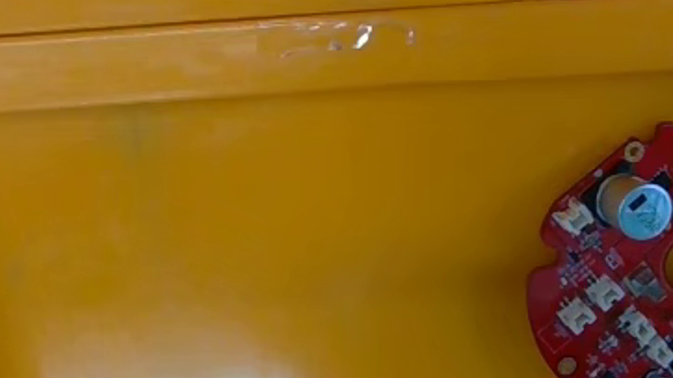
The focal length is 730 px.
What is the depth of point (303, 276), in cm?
23.2
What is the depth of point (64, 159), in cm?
21.9
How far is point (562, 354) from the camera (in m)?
0.225
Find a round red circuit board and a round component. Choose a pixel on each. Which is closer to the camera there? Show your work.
Round red circuit board: pixel (607, 317), depth ≈ 22.3 cm
Round component: pixel (636, 209), depth ≈ 19.9 cm
Compare the depths: 19.9 < 22.3
Answer: round component
